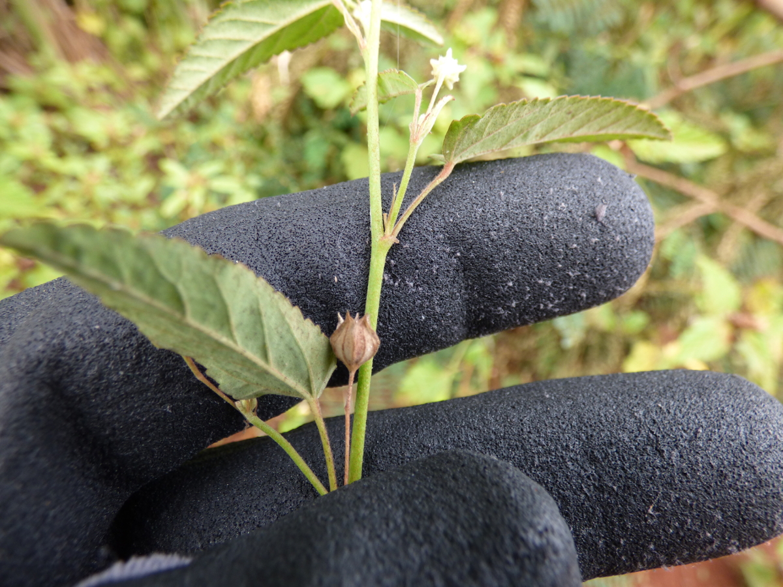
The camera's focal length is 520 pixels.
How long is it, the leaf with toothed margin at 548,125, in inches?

About 1.2in.

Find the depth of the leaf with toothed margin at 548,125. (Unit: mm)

The leaf with toothed margin at 548,125 sits about 77mm away.

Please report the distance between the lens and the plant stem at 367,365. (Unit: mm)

70mm, roughly.

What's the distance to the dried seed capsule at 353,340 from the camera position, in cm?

The camera is 6.4cm from the dried seed capsule at 353,340.

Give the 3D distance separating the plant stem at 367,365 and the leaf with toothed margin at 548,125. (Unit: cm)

Straight line: 4.4cm.

